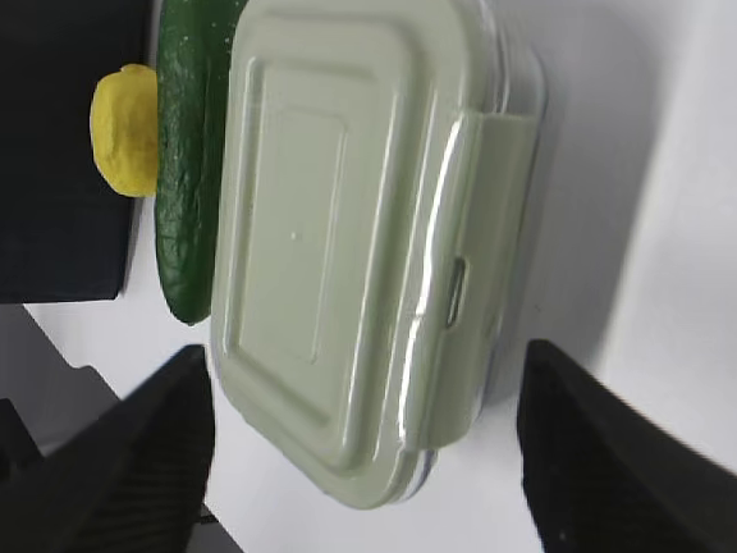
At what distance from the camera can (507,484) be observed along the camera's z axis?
20.3 cm

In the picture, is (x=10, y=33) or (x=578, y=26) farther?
(x=10, y=33)

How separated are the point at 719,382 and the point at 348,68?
4.57 inches

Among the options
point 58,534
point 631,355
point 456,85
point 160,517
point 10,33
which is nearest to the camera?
point 58,534

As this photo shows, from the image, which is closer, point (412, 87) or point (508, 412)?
point (412, 87)

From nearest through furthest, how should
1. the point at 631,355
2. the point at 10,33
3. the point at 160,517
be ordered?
the point at 160,517, the point at 631,355, the point at 10,33

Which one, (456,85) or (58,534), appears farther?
(456,85)

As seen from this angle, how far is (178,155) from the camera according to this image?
0.268 m

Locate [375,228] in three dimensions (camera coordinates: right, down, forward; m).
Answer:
(0.002, -0.012, 0.150)

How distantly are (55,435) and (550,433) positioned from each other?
3.379 ft

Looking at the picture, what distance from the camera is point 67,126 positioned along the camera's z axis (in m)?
0.341

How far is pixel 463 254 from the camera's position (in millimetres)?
147

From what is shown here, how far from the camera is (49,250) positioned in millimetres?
373

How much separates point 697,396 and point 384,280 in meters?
0.082

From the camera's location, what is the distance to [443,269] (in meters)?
0.146

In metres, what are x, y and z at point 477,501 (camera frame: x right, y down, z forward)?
(0.036, 0.074, 0.213)

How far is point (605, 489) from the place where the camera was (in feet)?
0.268

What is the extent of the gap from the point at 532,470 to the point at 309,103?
10.5cm

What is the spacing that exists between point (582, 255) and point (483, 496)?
89 millimetres

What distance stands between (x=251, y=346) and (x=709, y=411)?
12.7 centimetres

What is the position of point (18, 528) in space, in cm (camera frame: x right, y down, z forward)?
(-3.5, 2.5, 6.5)

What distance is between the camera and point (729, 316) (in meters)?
0.149

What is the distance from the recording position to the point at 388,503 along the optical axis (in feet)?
0.545
